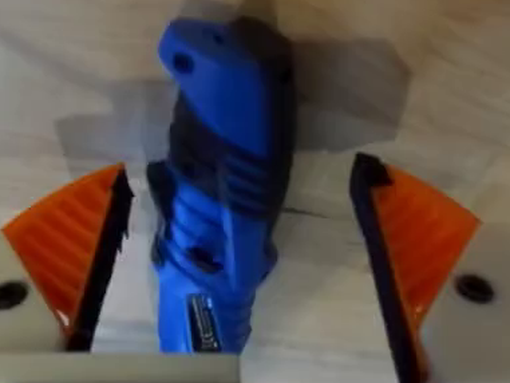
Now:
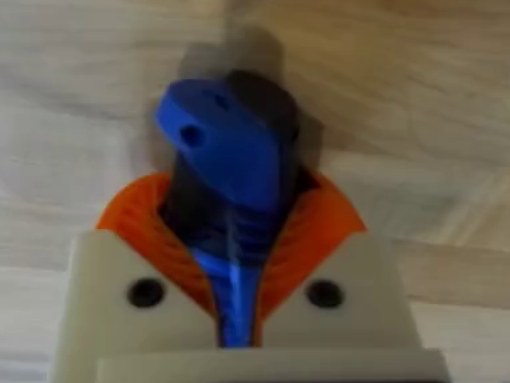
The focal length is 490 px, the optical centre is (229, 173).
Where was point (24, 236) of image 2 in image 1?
[37, 178]
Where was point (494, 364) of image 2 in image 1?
hidden
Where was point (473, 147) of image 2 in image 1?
[477, 125]
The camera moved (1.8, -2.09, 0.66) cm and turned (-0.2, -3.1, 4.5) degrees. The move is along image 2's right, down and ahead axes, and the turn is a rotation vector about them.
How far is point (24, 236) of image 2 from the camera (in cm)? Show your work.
Match in image 1: (37, 178)
Lens distortion: small
With the camera's turn undone = (37, 178) rotated by (0.2, 3.1, -4.5) degrees = (68, 190)
Disparity in y = 190 - 236 = -46 px
Pixels from centre = 190 - 173 = 17 px
Depth = (focal length * move down - pixels from centre * move ahead) / disparity = (490 * (-2.09) - 17 * 0.66) / (-46) = (-1024.1 - 11.22) / (-46) = -1035.32 / (-46) = 22.5 cm
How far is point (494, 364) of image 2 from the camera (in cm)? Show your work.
Match in image 1: hidden, so can't triangulate
Depth by eye ~ 30.6 cm
